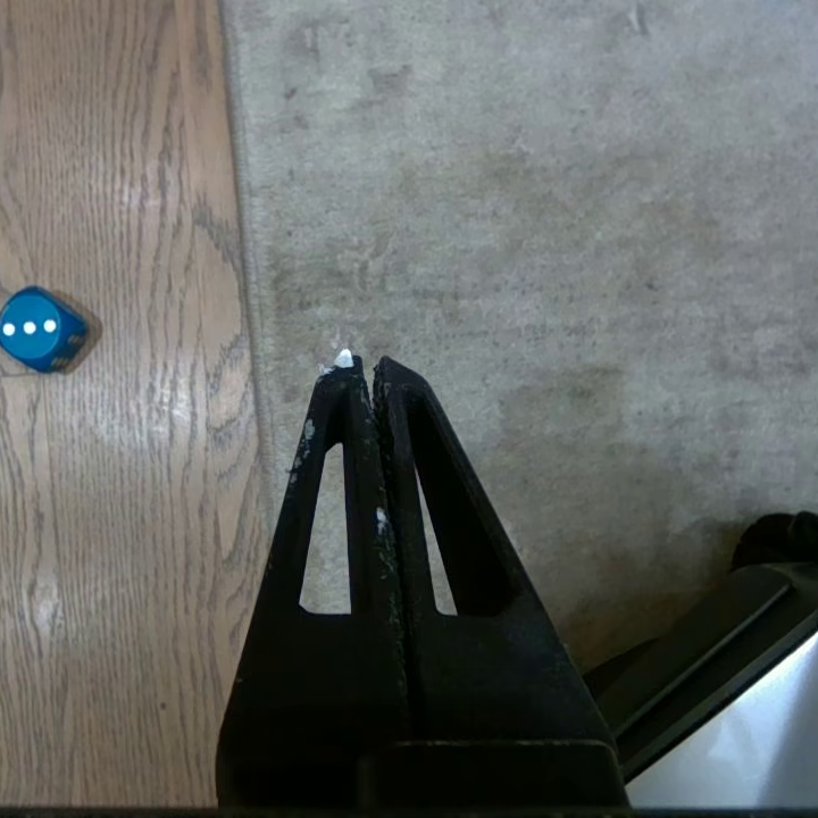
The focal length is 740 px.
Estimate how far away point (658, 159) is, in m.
0.557
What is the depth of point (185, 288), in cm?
56.8
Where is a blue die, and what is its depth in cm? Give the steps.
Position in the image: (40, 327)
Edges: (6, 304), (73, 357)
Apparent span = √((73 − 6)² + (357 − 304)²) = 85 px
Actual span ≈ 5.8 cm
Distance = focal length × actual span ÷ apparent span = 740 × 5.8 ÷ 85 = 50.5 cm
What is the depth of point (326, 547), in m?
0.559
